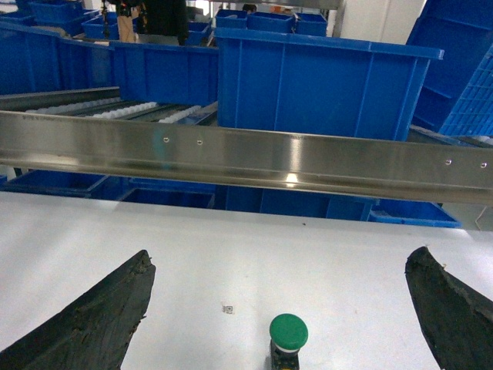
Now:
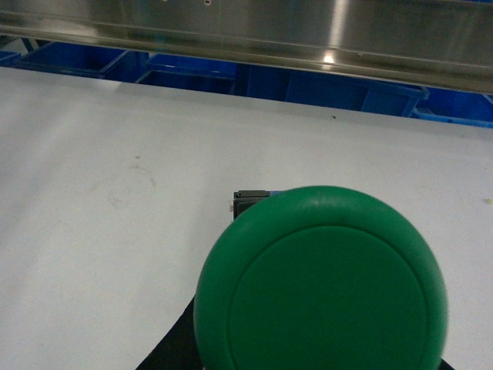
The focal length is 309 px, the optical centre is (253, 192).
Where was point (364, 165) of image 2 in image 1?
[334, 263]
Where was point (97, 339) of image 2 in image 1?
out of view
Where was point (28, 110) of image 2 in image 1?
[33, 229]
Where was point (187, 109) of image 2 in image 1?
[178, 222]
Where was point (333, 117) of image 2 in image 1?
[304, 224]
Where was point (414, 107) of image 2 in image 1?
[371, 211]
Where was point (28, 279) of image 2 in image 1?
out of view
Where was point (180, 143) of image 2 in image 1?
[174, 253]
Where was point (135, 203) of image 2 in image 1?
hidden
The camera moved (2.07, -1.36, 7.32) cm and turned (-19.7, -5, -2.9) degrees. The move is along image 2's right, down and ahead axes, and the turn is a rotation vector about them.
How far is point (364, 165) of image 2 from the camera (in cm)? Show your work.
In image 1: (334, 263)
Lens distortion: small
Corrected for the turn = (334, 263) rotated by (19.7, 5, 2.9) degrees = (361, 161)
Shift in y = 161 - 165 = -4 px, too small to triangulate
Estimated depth ≈ 43.5 cm
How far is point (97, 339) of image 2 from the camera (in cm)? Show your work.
In image 1: out of view, so can't triangulate
Estimated depth ≈ 27.3 cm
